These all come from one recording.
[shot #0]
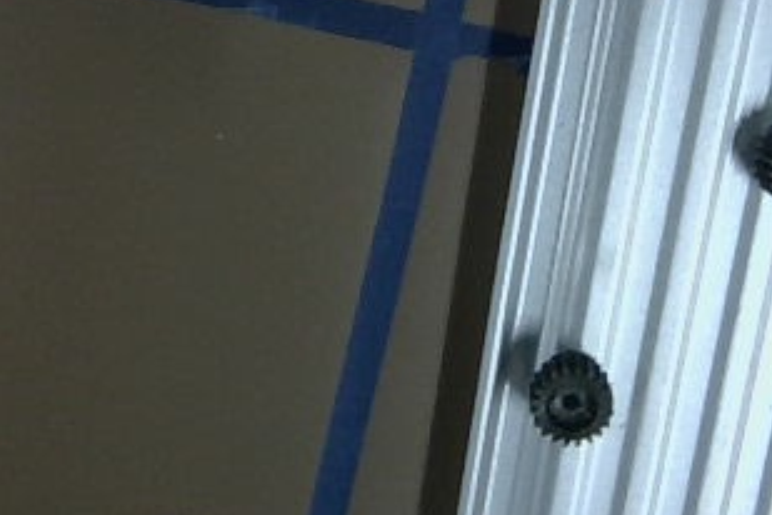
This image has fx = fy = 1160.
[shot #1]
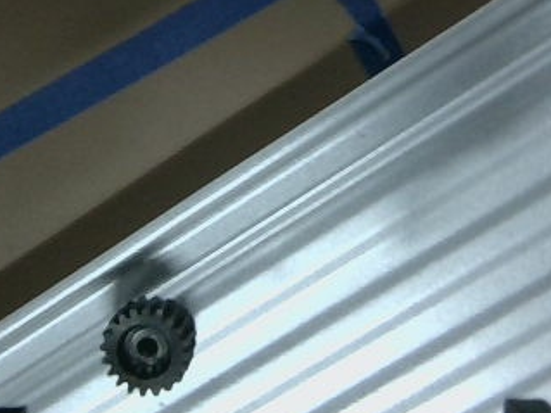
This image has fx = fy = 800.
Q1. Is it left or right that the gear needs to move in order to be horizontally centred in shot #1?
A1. right

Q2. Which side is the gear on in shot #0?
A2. right

